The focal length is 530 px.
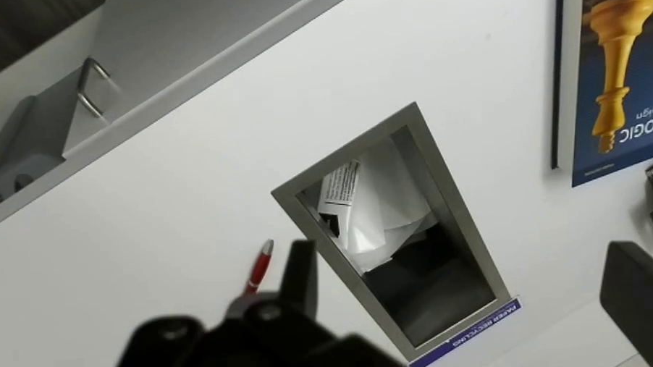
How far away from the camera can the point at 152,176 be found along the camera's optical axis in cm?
47.4

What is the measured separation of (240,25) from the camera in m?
0.513

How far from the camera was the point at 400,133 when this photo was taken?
545 millimetres

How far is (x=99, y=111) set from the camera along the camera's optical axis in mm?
535

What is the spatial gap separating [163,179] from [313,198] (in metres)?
0.186

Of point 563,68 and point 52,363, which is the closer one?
point 563,68

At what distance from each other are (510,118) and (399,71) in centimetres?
14.4

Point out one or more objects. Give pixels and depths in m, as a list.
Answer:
- pen [260, 267]: 0.556 m

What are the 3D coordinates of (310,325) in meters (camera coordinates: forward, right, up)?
(0.110, -0.003, -0.030)

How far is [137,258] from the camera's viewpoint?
0.513 m

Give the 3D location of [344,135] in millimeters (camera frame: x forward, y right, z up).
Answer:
(502, 17, 45)

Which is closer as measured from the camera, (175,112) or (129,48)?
(175,112)

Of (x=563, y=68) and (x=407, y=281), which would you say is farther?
(x=407, y=281)

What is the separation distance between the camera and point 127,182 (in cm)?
47.0

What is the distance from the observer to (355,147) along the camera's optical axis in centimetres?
50.7

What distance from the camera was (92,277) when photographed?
0.509 metres

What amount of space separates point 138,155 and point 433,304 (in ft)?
1.514

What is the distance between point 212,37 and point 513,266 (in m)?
0.458
